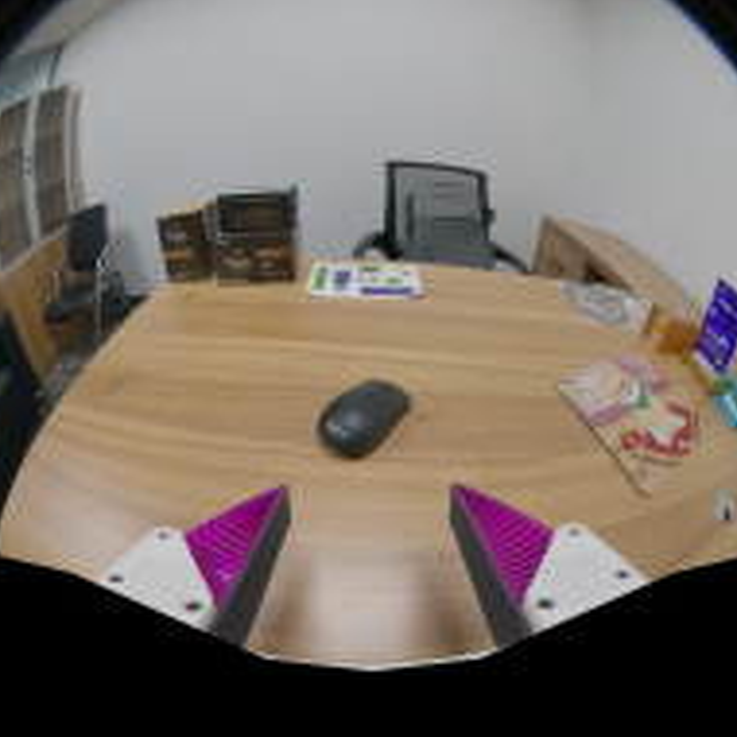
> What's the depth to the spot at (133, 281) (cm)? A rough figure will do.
Approximately 187 cm.
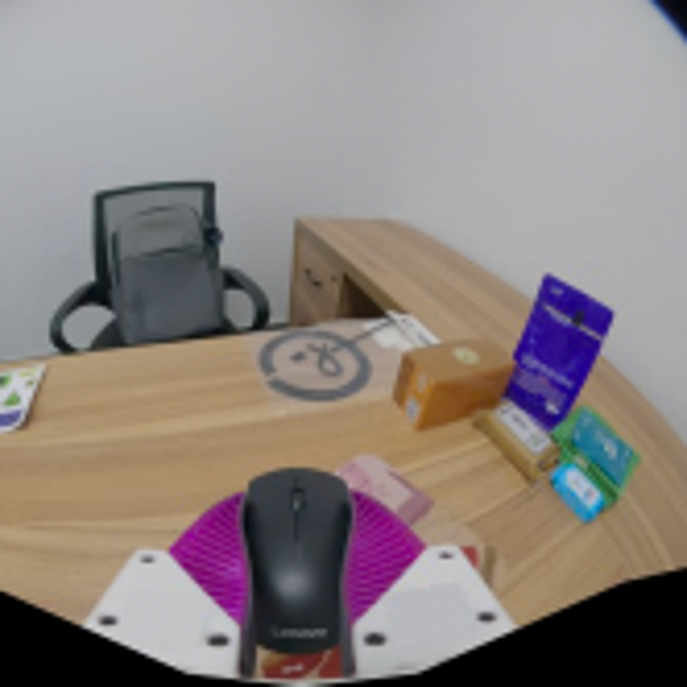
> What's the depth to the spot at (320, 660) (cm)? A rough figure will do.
Approximately 19 cm.
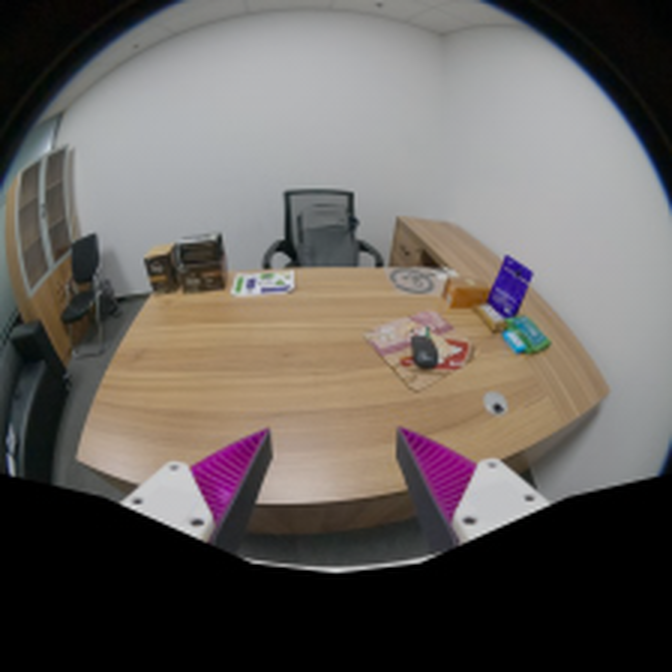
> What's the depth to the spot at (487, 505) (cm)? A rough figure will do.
Approximately 7 cm.
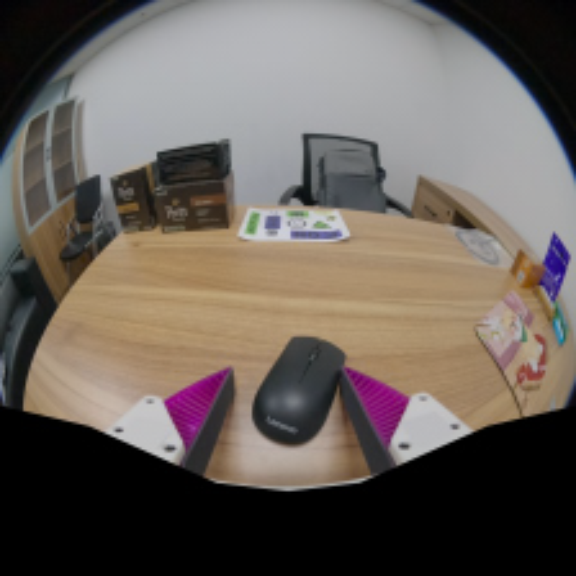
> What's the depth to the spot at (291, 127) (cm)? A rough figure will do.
Approximately 121 cm.
